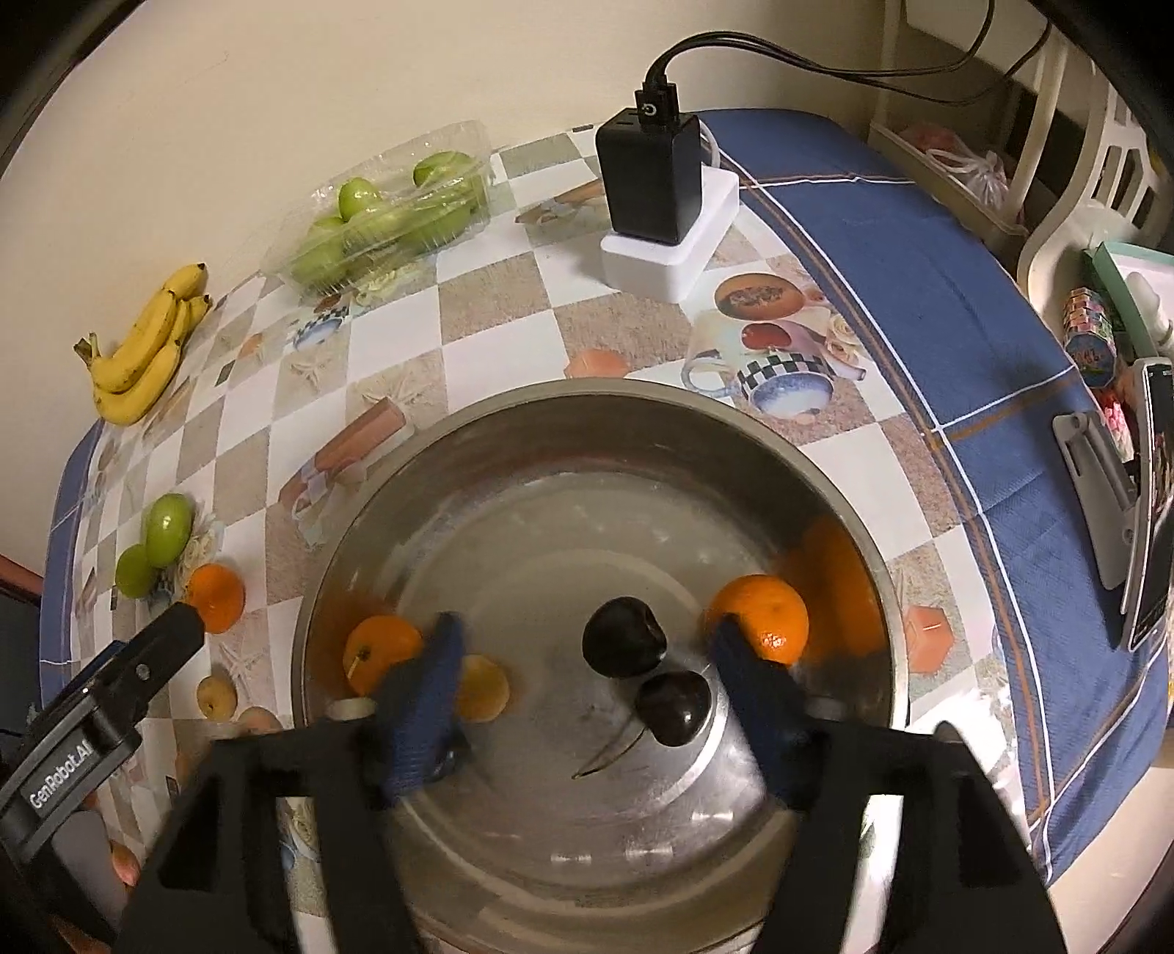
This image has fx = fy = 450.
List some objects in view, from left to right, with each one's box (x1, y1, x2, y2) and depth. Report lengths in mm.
- small yellow fruit: [236, 706, 284, 735], 176 mm
- clear plastic container: [263, 121, 491, 296], 222 mm
- green fruit: [290, 228, 346, 290], 244 mm
- large metal bowl: [292, 380, 908, 954], 189 mm
- green fruit: [338, 177, 384, 222], 274 mm
- green fruit: [343, 203, 417, 255], 233 mm
- green fruit: [404, 202, 473, 252], 250 mm
- green fruit: [413, 150, 475, 186], 273 mm
- small yellow fruit: [455, 654, 510, 723], 150 mm
- black power adapter: [596, 82, 701, 245], 148 mm
- white power strip: [600, 166, 739, 304], 203 mm

